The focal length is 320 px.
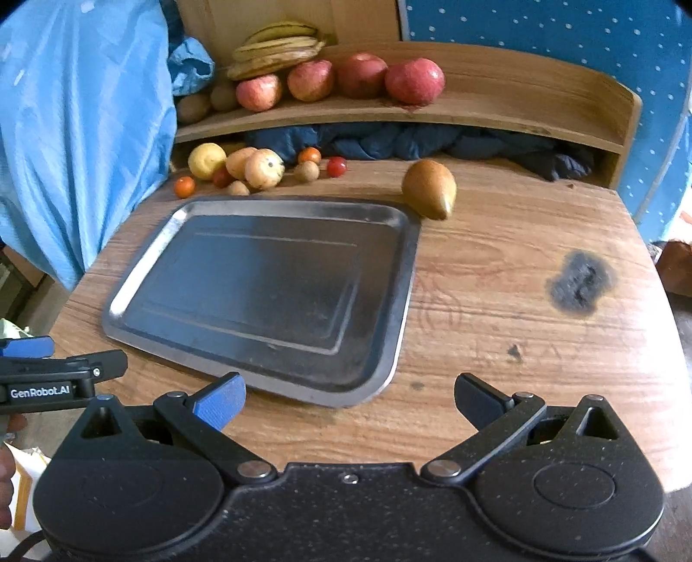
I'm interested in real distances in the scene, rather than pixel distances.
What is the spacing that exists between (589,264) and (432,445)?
8.64 inches

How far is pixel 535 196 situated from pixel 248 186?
0.337m

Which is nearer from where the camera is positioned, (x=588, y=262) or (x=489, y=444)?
(x=489, y=444)

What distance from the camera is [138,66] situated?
316 mm

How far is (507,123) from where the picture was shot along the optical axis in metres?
0.293

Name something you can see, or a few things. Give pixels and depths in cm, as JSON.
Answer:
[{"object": "dark stain", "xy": [579, 282], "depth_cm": 23.1}, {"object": "curved wooden shelf", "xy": [518, 108], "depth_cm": 30.6}, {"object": "empty steel tray", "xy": [402, 276], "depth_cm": 24.6}, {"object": "brown pear", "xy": [430, 187], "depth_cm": 26.5}, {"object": "lemon", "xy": [207, 161], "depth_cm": 37.6}]

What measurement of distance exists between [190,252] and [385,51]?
359mm

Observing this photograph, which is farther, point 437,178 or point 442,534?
point 437,178

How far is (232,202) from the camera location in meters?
0.344

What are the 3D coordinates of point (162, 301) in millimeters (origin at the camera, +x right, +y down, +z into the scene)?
(-187, 4, 285)

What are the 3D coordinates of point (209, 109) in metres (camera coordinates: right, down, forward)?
(-0.220, -0.295, 0.407)

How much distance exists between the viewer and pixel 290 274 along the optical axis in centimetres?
28.2

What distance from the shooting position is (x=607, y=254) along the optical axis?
0.797ft

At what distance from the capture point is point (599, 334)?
199mm

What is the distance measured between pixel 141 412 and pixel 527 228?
325 millimetres

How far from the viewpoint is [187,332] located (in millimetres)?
259

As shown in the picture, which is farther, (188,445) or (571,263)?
(571,263)

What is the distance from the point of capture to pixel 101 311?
0.952 feet
